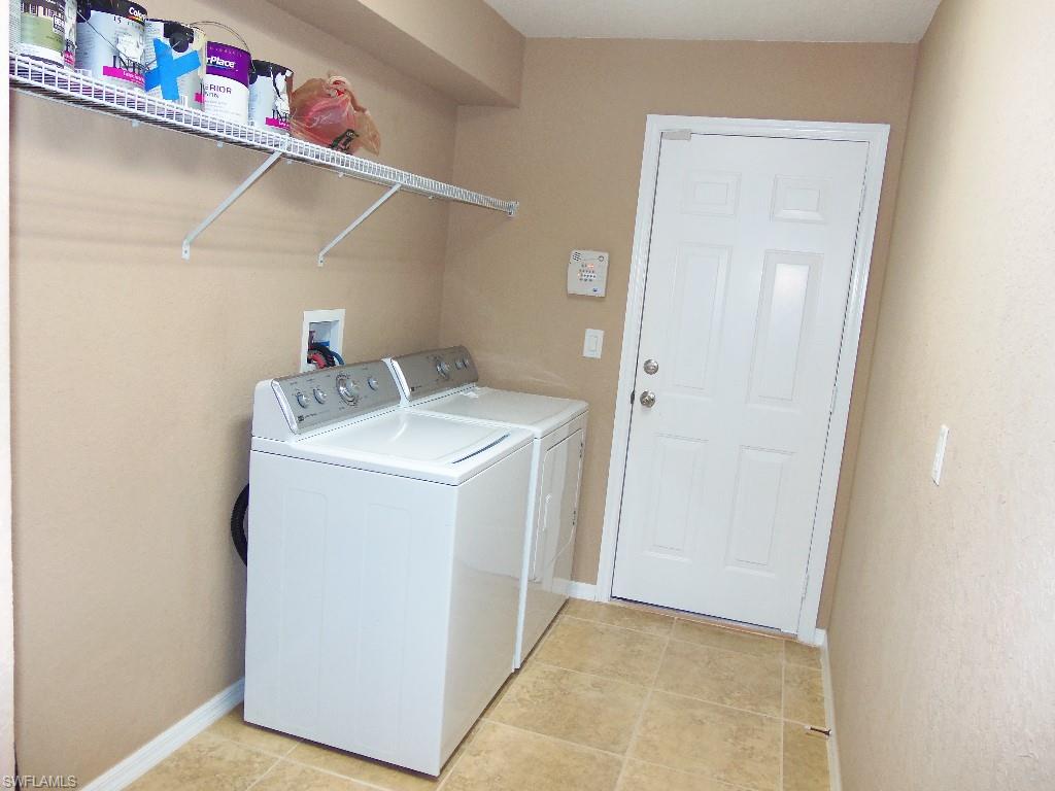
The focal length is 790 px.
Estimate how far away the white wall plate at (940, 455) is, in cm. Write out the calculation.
Edge pixels: (945, 424), (934, 485)
Actual size ≈ 12.4 cm
Size in the image = √((945 - 934)² + (485 - 424)²) = 62 px
Depth = focal length · actual size / size in the image = 790 · 12.4 / 62 = 158.0 cm
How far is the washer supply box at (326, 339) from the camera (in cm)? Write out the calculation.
Edge pixels: (321, 309), (321, 369)
Actual size ≈ 21.6 cm
Size in the image = 369 - 309 = 60 px
Depth = focal length · actual size / size in the image = 790 · 21.6 / 60 = 284.4 cm
